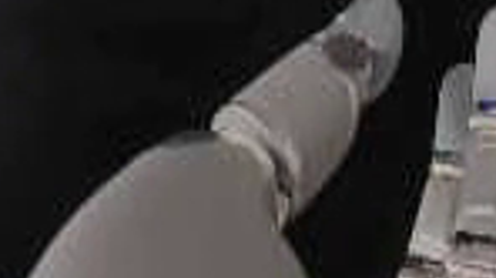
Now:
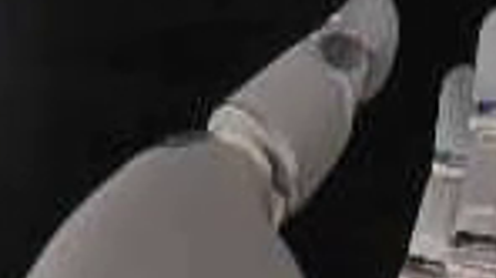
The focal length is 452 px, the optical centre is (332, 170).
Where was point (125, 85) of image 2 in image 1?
[124, 69]
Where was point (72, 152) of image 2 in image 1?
[68, 130]
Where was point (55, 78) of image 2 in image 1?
[55, 56]
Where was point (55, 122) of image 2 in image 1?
[53, 99]
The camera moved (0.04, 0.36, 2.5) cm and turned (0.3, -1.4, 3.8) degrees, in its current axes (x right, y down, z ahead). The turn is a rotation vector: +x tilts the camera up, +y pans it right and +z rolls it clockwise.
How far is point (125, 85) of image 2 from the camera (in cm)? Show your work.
In image 1: (124, 69)
Lens distortion: too large to triangulate
Depth ≈ 77.9 cm
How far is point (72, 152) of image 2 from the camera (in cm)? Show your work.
In image 1: (68, 130)
Lens distortion: too large to triangulate
Depth ≈ 76.6 cm
